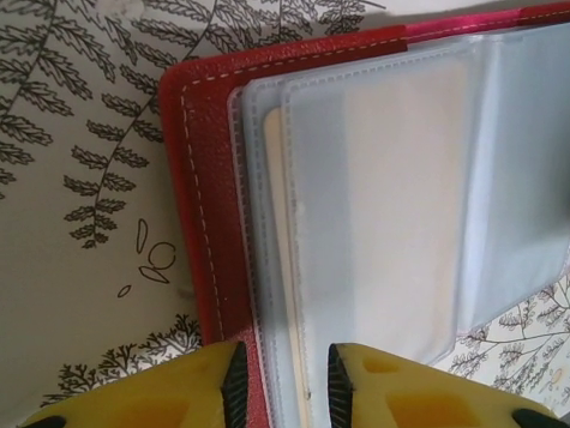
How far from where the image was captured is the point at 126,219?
0.087 meters

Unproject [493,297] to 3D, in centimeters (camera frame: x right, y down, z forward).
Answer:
(6.9, 2.8, 15.6)

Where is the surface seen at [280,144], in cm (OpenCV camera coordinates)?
(-0.1, -1.3, 8.8)

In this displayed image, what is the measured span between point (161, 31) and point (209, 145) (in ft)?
0.068

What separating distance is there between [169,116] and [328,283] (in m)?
0.053

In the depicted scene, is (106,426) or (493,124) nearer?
(106,426)

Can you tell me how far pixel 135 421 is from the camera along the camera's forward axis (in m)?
0.072

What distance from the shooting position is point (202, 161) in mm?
82

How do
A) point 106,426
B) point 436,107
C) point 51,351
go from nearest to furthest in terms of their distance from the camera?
point 106,426 → point 51,351 → point 436,107

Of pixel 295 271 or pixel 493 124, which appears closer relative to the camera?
pixel 295 271

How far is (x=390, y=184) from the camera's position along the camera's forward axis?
10.9 centimetres

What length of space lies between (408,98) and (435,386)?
60 mm

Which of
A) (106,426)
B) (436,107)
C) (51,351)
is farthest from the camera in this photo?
(436,107)

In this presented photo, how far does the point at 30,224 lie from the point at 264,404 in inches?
2.64

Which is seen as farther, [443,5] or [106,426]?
[443,5]

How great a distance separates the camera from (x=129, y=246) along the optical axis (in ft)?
0.291

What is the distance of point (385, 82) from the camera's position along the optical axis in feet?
0.318

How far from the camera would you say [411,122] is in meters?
0.106

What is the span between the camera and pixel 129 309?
0.094 metres

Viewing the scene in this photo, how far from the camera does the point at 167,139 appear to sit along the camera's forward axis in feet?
0.261

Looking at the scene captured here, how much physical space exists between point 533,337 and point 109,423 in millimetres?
196

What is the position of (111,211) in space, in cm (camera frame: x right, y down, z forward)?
(-3.2, 0.0, 8.4)

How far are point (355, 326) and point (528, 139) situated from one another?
7.5 centimetres
